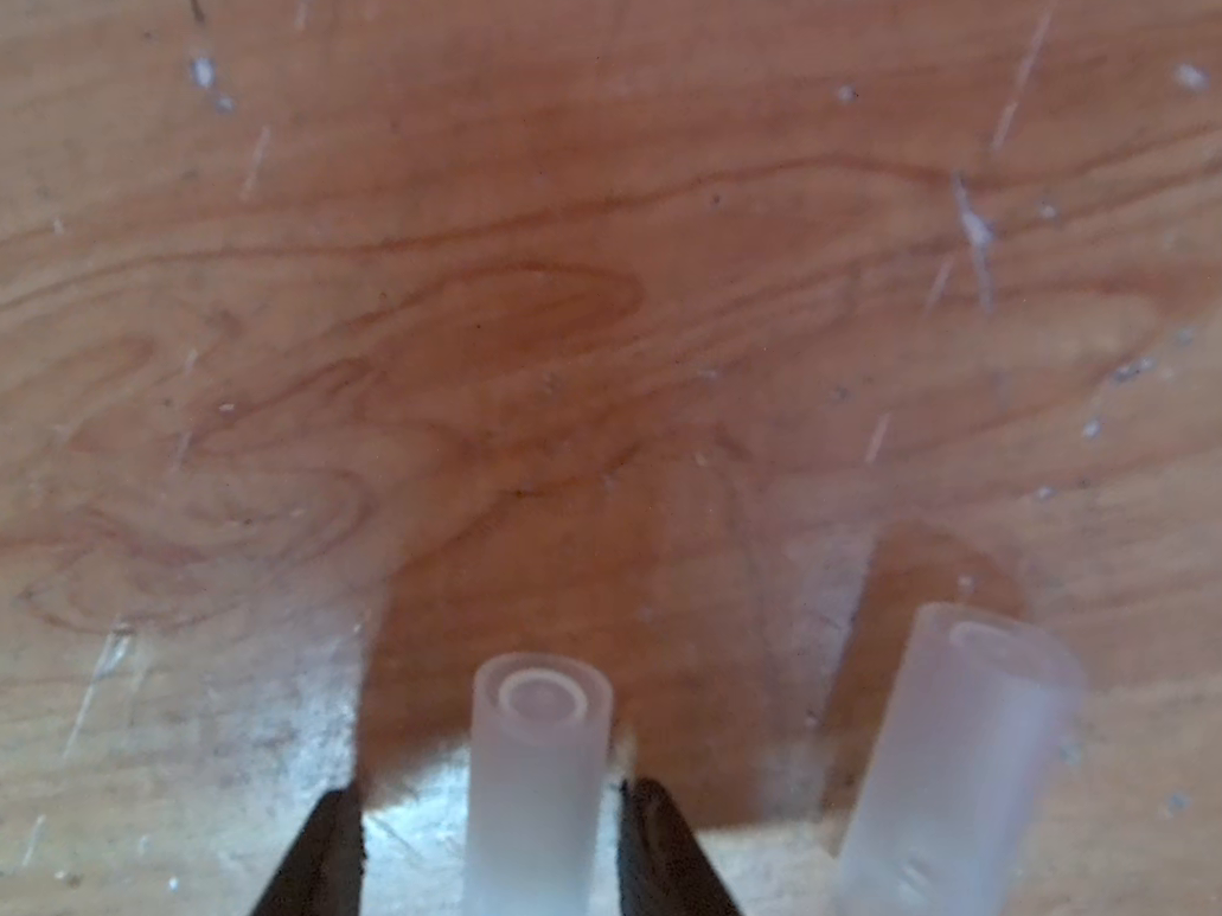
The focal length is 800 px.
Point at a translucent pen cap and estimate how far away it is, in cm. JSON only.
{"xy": [538, 698], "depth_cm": 9.2}
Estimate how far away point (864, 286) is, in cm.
8.2
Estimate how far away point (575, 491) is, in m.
0.09
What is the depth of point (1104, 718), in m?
0.09
